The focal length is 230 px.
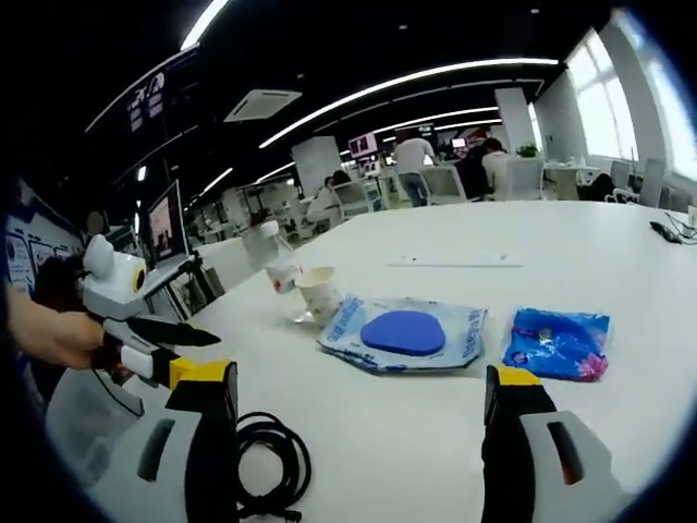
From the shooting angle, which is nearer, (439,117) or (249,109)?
(249,109)

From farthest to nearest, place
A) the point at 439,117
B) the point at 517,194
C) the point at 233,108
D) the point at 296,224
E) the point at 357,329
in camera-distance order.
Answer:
the point at 439,117
the point at 296,224
the point at 233,108
the point at 517,194
the point at 357,329

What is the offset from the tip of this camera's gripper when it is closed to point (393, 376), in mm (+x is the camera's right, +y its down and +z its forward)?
(27, 68, 105)

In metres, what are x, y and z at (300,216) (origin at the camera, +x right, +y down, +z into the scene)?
(-1.094, -0.904, 4.077)

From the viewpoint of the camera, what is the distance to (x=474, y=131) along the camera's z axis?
453.0 cm

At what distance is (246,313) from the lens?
1.524ft

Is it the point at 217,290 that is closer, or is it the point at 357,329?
the point at 357,329

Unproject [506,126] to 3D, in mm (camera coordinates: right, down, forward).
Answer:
(3352, -3148, 3721)

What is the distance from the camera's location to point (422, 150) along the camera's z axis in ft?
7.737

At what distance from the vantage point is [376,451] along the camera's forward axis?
0.498 ft

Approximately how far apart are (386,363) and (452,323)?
10.0 centimetres

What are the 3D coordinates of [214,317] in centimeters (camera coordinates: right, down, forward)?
(-36.6, 13.1, 48.4)

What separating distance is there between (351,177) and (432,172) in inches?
57.24

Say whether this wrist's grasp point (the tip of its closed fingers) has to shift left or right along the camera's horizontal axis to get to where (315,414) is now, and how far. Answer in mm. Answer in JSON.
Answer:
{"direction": "left", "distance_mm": 58}

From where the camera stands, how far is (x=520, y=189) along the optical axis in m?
1.556

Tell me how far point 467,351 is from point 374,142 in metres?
3.563

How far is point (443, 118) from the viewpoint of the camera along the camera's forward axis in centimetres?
457.8

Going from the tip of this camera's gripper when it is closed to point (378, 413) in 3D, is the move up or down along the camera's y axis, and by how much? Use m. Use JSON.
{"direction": "down", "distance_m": 0.090}

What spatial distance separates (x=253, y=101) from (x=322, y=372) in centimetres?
347.3

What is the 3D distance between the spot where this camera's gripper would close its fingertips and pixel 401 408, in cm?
10.9

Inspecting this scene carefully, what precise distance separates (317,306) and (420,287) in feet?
0.598

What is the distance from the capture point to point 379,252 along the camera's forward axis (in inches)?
23.87

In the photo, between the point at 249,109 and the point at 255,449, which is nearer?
the point at 255,449

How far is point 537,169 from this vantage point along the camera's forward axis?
143.3 centimetres

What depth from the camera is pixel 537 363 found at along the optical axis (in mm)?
169

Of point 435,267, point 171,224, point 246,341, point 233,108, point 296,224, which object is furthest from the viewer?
point 296,224

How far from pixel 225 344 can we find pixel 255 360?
0.104 metres
